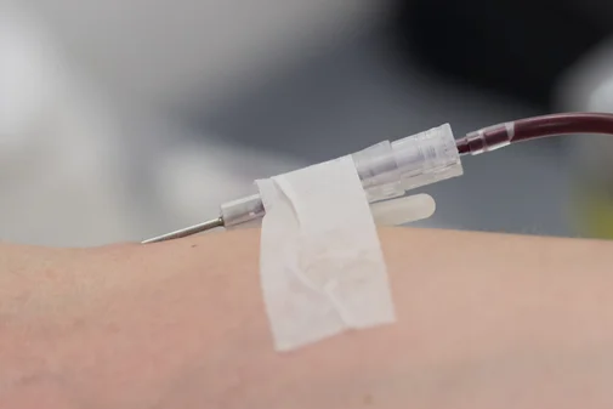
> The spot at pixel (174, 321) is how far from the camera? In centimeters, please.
21.2 centimeters.
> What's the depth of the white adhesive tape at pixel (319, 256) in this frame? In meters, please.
I'd say 0.208 meters.
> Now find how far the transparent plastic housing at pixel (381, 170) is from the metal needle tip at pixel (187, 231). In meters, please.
About 0.039 meters, straight-line.
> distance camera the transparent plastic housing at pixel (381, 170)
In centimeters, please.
I'd estimate 22.3 centimeters.
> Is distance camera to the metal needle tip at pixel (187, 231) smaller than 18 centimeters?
no
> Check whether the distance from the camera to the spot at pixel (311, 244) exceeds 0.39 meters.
no
